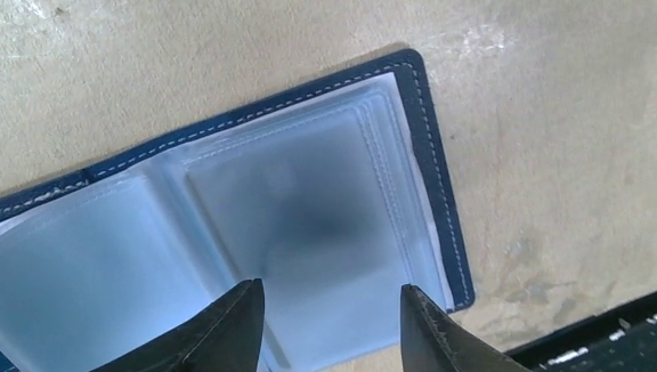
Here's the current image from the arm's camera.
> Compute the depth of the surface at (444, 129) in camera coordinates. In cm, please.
Close to 15.8 cm.
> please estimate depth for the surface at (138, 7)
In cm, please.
It's roughly 13.2 cm from the lens.
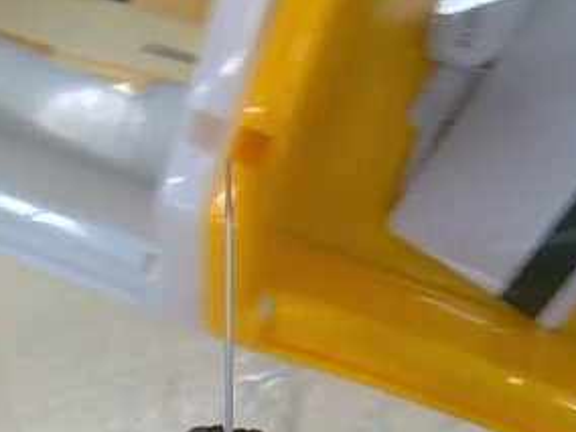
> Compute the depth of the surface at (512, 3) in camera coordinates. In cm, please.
Close to 21.9 cm.
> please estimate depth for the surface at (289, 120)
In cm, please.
It's roughly 16.4 cm from the lens.
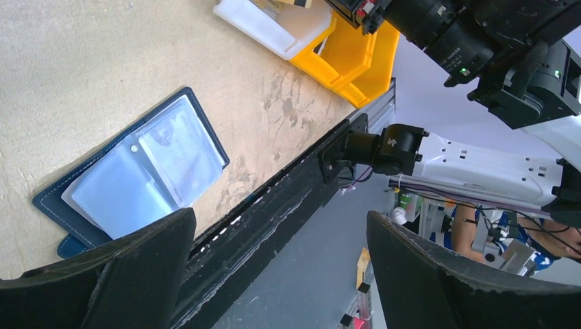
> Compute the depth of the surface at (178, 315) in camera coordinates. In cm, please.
Close to 33.7 cm.
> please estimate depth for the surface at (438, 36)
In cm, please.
It's roughly 28.1 cm from the lens.
